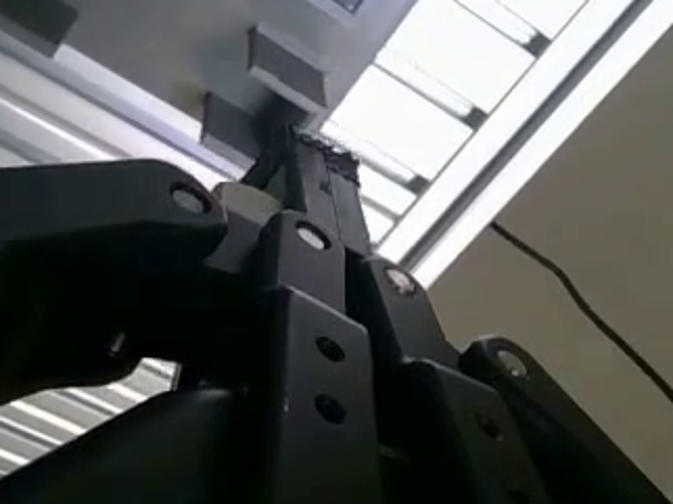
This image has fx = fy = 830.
The camera is separated from the point at <302, 220> by 127 mm.
Along the camera's viewing axis, the point at <621, 316> is 1505 mm out.
In this photo, of the point at <210, 373> and the point at <370, 76>, the one closer to the camera is the point at <210, 373>.
